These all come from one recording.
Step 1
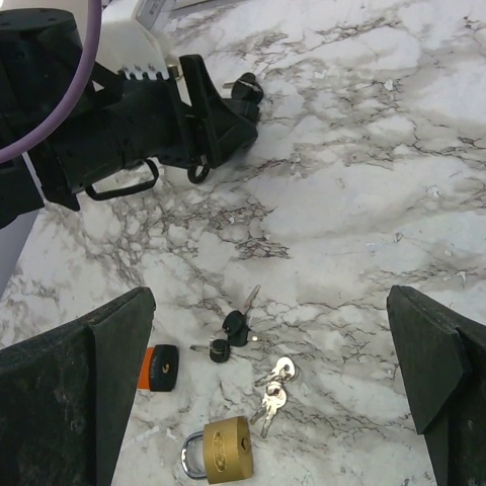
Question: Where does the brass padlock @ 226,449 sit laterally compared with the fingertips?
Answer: Left 4.4 centimeters.

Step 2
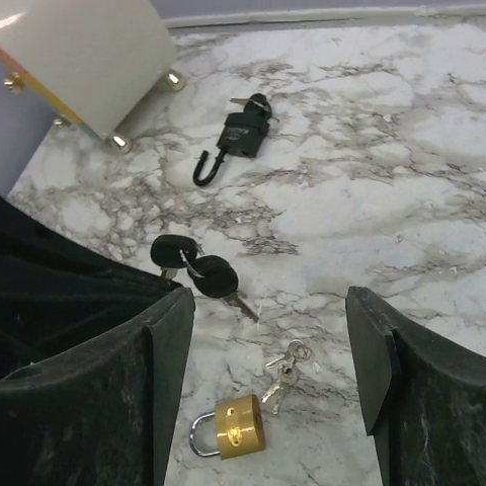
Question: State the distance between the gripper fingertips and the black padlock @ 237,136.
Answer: Roughly 37.4 centimeters.

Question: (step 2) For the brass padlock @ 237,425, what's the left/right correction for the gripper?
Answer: Left 3.8 centimeters.

